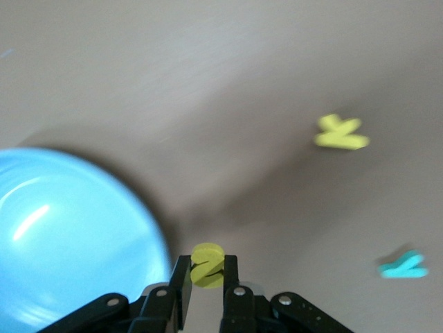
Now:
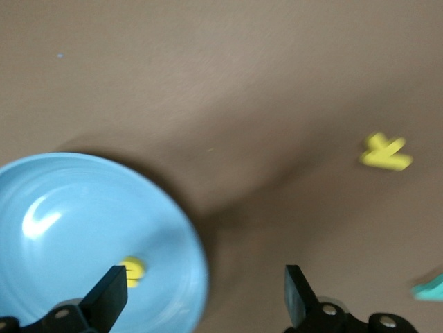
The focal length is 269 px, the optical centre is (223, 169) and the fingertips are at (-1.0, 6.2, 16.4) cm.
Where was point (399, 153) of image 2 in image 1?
[356, 133]
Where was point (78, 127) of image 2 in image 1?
[35, 122]
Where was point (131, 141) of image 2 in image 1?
[89, 134]
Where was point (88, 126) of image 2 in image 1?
[45, 121]
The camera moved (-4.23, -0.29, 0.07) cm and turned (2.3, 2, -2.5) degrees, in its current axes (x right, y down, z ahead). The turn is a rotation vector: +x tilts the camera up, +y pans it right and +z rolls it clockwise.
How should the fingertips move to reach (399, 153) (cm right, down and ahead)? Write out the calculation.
Match in image 1: (356, 133)
Lens distortion: small
Without the rotation = (356, 133) rotated by (-2.3, -2, 2.5) degrees = (345, 150)
Parallax in x = 345 - 399 = -54 px
Pixels from centre = 345 - 223 = 122 px
Depth = (focal length · move right - pixels from centre · move ahead) / parallax = (269 · (-4.23) - 122 · 0.07) / (-54) = (-1137.87 - 8.54) / (-54) = -1146.41 / (-54) = 21.2 cm
Right of the camera ≈ 14.0 cm
Down from the camera ≈ -1.3 cm
From the fingertips = (right, down, depth) - fingertips = (14.0, -1.3, 21.2) - (-1.0, 6.2, 16.4) = (15.0, -7.5, 4.8) cm
Between the fingers? no
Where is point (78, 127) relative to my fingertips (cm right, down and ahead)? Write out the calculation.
Match in image 1: (35, 122)
Lens distortion: small
Without the rotation = (35, 122) rotated by (-2.3, -2, 2.5) degrees = (24, 124)
Parallax in x = 24 - 78 = -54 px
Pixels from centre = 24 - 223 = -199 px
Depth = (focal length · move right - pixels from centre · move ahead) / parallax = (269 · (-4.23) - (-199) · 0.07) / (-54) = (-1137.87 - (-13.93)) / (-54) = -1123.94 / (-54) = 20.8 cm
Right of the camera = (x - centre x) · depth / focal length = (78 - 223) · 20.8 / 269 = -11.2 cm
Down from the camera = (y - centre y) · depth / focal length = (127 - 169) · 20.8 / 269 = -3.2 cm
From the fingertips = (right, down, depth) - fingertips = (-11.2, -3.2, 20.8) - (-1.0, 6.2, 16.4) = (-10.2, -9.4, 4.4) cm
Between the fingers? no
